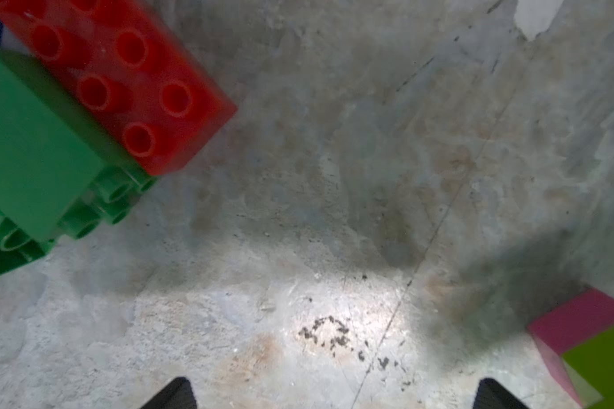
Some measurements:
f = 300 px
To increase the gap between the red brick at (106, 56) and the pink brick at (576, 320) by moving only the red brick at (106, 56), do I sweep it left or right in the image?
=> left
Coming at the pink brick at (576, 320) from the side nearest the gripper: is that from the right or left in the image?
=> left
If the gripper is at the image centre, which way, left or right, must it move in the image to reach the red brick at (106, 56)?
=> left
